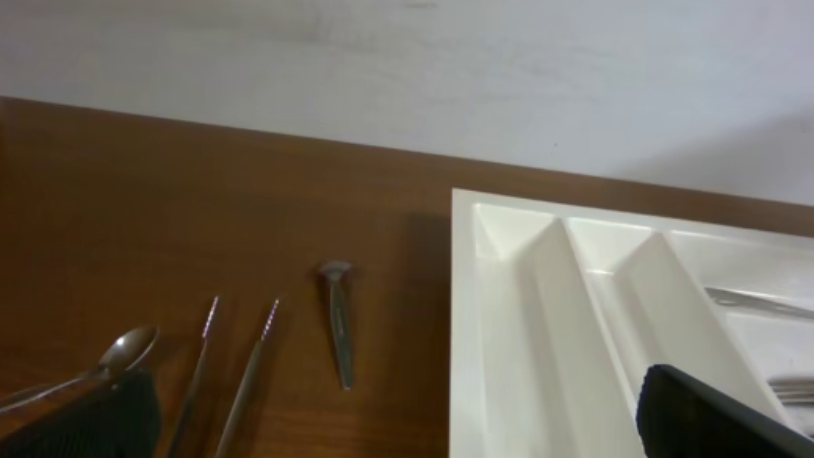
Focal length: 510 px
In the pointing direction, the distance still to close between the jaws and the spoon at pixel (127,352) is 6.5 inches.
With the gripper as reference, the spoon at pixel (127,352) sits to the left.
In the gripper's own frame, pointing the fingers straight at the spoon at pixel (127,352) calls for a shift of 6.5 inches to the left and 5.3 inches down.
